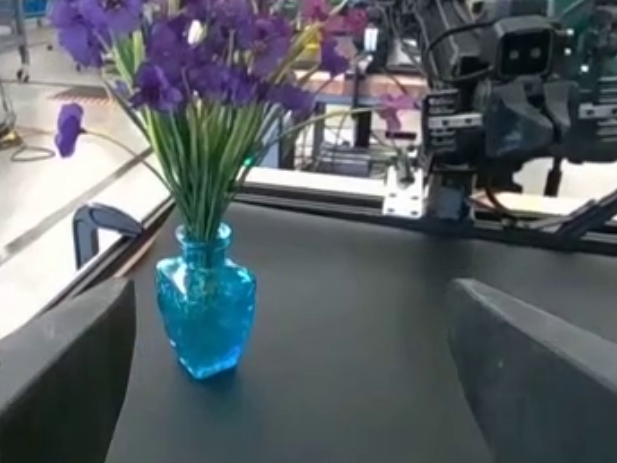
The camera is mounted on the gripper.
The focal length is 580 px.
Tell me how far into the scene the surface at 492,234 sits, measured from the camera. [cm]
74.8 cm

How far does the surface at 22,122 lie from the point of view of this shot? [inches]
158.5 in

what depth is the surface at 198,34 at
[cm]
36.3 cm

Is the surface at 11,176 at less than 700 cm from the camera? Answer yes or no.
yes

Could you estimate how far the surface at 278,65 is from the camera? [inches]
16.1 in

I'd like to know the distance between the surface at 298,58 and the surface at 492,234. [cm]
41.9 cm

